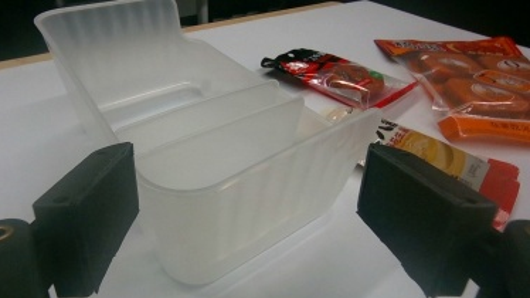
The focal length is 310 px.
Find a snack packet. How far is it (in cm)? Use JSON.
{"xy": [366, 88], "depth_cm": 31.7}
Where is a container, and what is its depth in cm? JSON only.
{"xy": [180, 115], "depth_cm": 19.4}
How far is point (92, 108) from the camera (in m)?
0.14
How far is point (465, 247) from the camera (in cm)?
7.0
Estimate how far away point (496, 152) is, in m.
0.28
